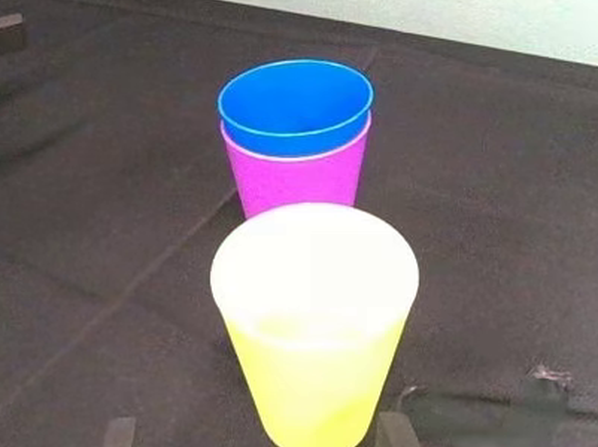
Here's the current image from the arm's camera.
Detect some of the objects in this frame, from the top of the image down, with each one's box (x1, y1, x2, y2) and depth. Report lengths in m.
1. magenta cup: [219, 60, 374, 218], 0.284 m
2. blue cup: [218, 60, 374, 158], 0.276 m

